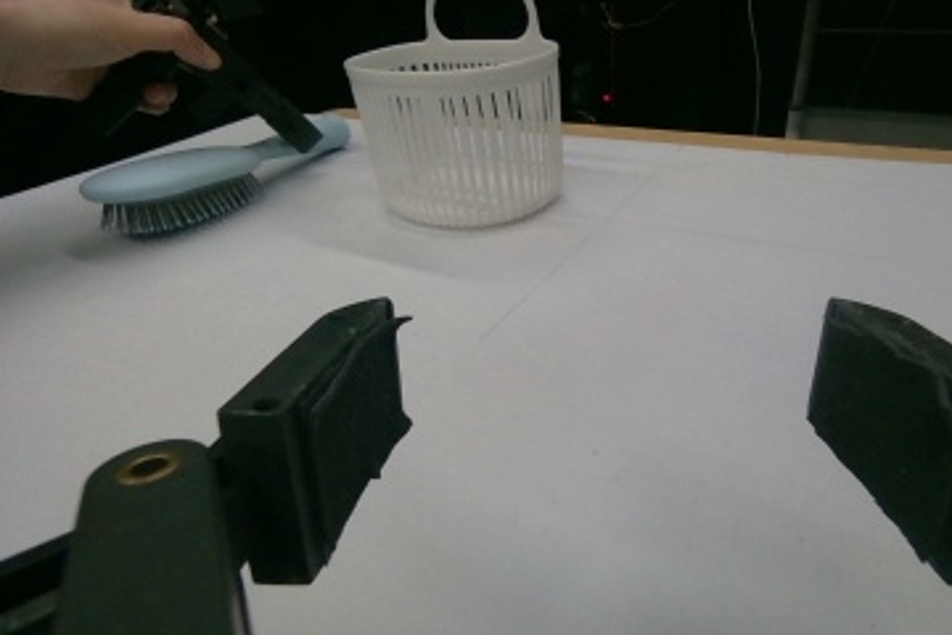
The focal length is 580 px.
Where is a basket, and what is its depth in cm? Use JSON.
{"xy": [456, 99], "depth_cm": 30.4}
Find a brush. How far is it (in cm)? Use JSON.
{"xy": [165, 191], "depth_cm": 37.0}
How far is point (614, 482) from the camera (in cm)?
18.6
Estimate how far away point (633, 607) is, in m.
0.152
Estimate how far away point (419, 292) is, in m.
0.299
